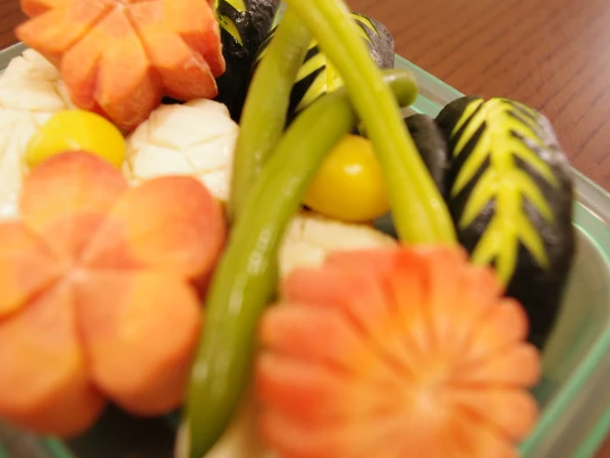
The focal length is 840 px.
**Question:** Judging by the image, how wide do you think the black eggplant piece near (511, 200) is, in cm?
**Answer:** 2.2 centimetres

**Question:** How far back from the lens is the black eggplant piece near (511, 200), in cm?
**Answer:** 14.7 centimetres

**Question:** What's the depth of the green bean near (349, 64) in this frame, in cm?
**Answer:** 15.4 centimetres

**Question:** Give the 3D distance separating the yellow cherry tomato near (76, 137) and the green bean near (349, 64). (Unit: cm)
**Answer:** 5.3 centimetres

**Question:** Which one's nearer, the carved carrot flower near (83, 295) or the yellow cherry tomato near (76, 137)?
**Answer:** the carved carrot flower

